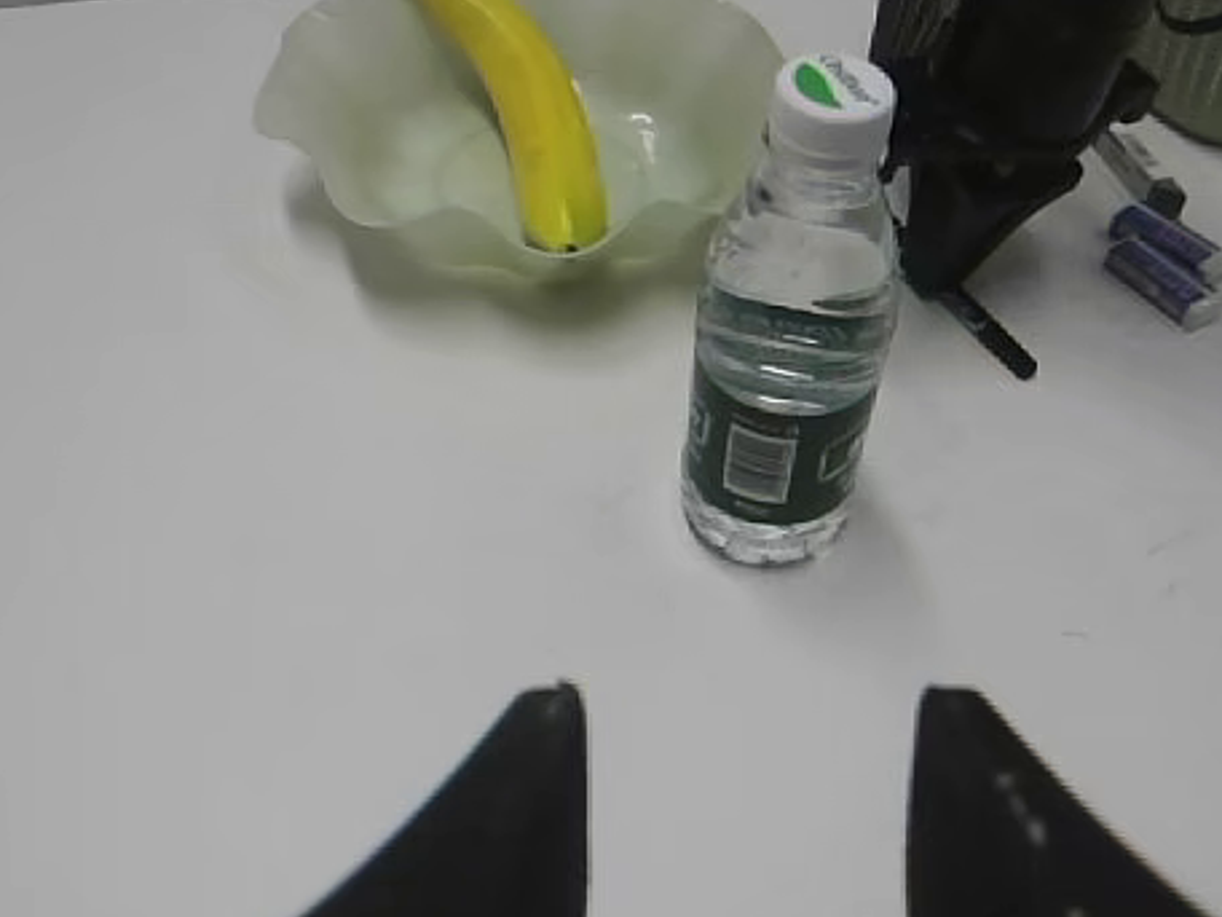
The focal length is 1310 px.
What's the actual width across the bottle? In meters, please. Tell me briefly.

Somewhere near 0.056 meters.

